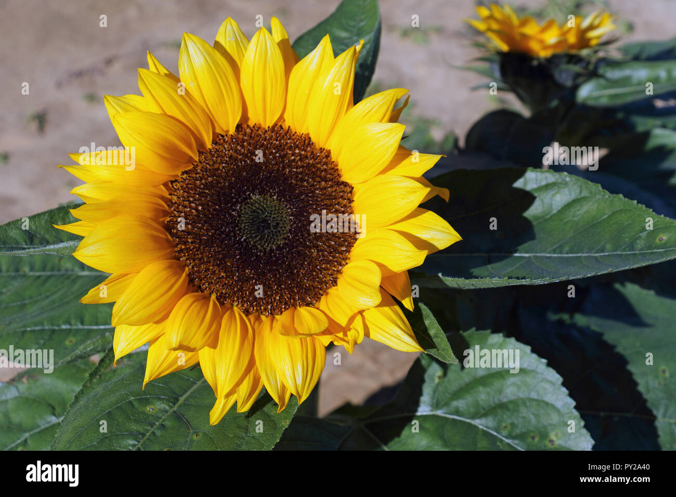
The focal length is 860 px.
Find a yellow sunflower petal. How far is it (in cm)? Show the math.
Location: (118, 174)
Edge pixels: (59, 166), (173, 179)
Size in the image = sqrt((173 - 59)**2 + (179 - 166)**2) = 115 px
Real size ~ 4.8 cm
Depth = focal length * real size / size in the image = 860 * 4.8 / 115 = 35.9 cm
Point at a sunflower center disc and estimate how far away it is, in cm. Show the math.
Location: (260, 220)
Edge pixels: (243, 126), (279, 314)
Size in the image = sqrt((279 - 243)**2 + (314 - 126)**2) = 191 px
Real size ~ 8.5 cm
Depth = focal length * real size / size in the image = 860 * 8.5 / 191 = 38.3 cm
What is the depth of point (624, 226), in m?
0.369
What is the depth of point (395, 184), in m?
0.348
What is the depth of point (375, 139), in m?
0.348
